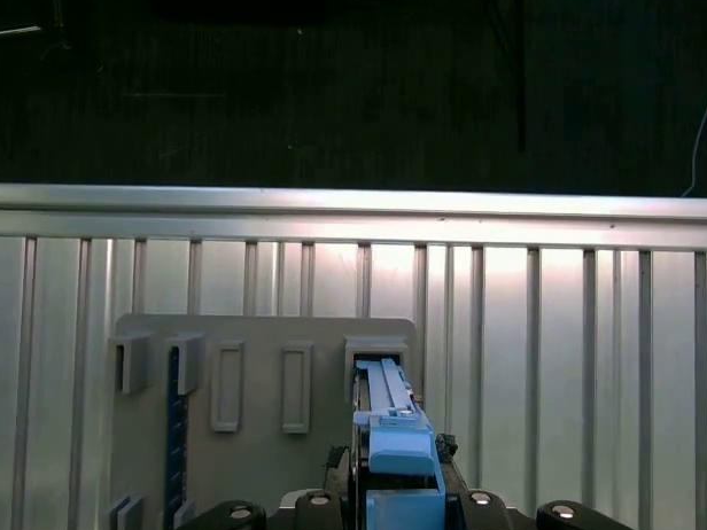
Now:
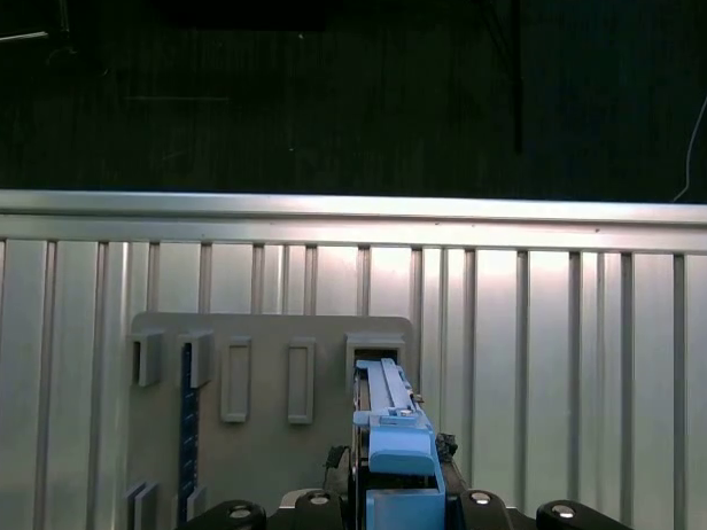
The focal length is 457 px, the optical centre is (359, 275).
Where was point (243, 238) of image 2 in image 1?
[235, 234]
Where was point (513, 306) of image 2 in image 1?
[524, 307]
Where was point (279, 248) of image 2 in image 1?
[273, 245]
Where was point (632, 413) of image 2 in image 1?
[651, 421]
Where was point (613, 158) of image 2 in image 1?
[617, 156]
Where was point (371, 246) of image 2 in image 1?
[372, 243]
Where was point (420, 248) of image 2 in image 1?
[424, 245]
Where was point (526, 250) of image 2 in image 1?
[537, 248]
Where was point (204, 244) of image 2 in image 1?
[194, 242]
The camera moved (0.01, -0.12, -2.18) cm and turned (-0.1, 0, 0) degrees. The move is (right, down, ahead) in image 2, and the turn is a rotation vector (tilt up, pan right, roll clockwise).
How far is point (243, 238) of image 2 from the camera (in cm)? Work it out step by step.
Match in image 1: (235, 234)
Lens distortion: small
Without the rotation = (235, 234) rotated by (0.1, 0, 0) degrees = (235, 233)
Shift in x = 235 - 243 = -8 px, too small to triangulate
Depth by eye: about 34.1 cm
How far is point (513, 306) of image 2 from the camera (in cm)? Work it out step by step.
Match in image 1: (524, 307)
Lens distortion: small
Without the rotation = (524, 307) rotated by (0.1, 0, 0) degrees = (524, 306)
Shift in x = 524 - 513 = 11 px
Pixels from centre = 524 - 359 = 165 px
Depth = (focal length * move right - pixels from centre * move ahead) / shift = (457 * 0.01 - 165 * (-2.18)) / 11 = (4.57 - (-359.7)) / 11 = 364.27 / 11 = 33.1 cm
